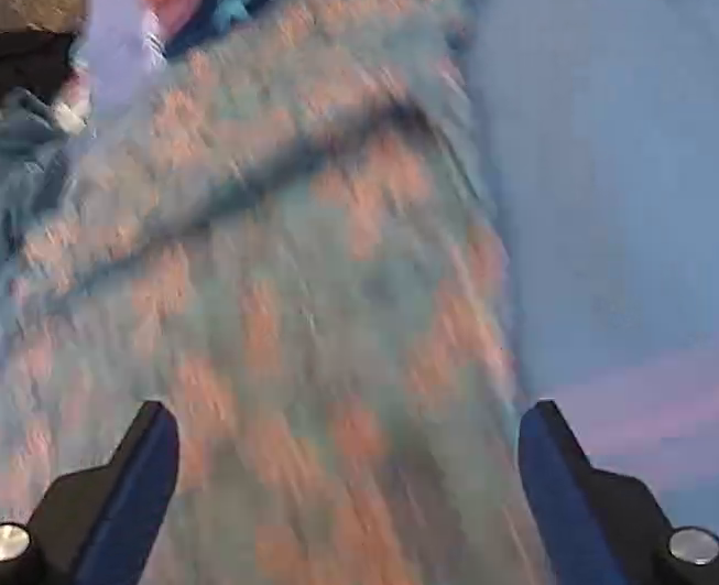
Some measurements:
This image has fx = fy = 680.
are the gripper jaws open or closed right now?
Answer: The jaws are open, with a wide gap between them.
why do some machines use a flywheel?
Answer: A flywheel stores rotational energy and smooths out changes in speed.
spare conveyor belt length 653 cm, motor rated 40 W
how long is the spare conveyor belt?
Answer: The spare conveyor belt is 653 cm long.
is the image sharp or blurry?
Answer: Blurry, looks like motion blur.
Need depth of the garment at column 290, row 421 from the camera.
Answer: approximately 0.246 metres
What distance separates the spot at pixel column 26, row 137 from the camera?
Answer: approximately 1.141 metres
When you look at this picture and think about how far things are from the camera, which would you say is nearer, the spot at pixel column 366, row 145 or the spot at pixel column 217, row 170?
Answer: the spot at pixel column 366, row 145
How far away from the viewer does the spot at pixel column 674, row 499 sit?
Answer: approximately 0.145 metres
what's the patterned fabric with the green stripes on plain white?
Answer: It's not striped white; it has orangey-pink blotches on grey-green.
